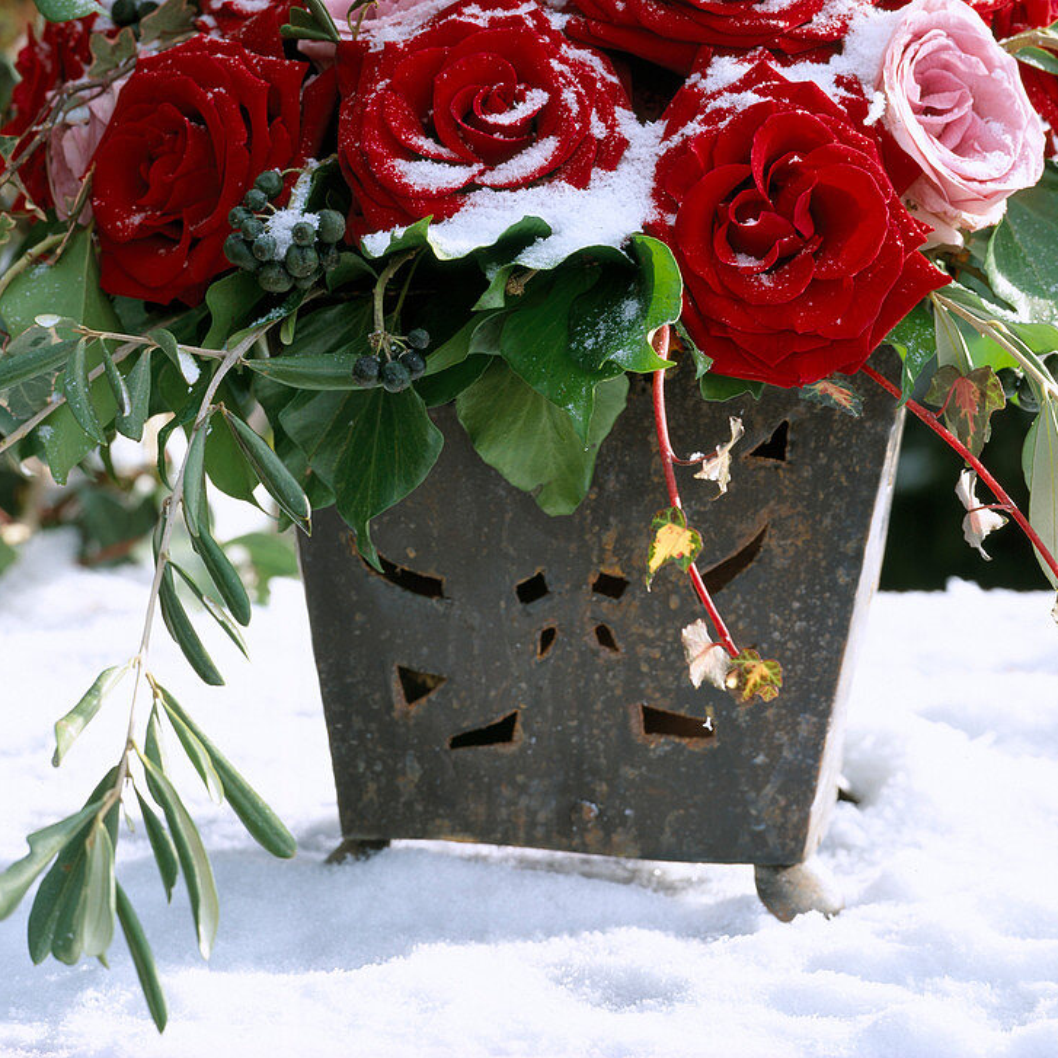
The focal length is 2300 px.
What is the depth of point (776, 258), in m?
0.607
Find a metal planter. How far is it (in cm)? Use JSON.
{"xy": [594, 652], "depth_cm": 70.5}
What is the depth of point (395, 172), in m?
0.624
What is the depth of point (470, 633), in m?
0.709
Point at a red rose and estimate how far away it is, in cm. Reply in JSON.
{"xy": [785, 230], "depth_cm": 61.1}
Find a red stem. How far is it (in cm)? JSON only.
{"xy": [677, 495], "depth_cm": 64.2}
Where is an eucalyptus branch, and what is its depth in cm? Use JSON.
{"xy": [165, 543], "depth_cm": 58.8}
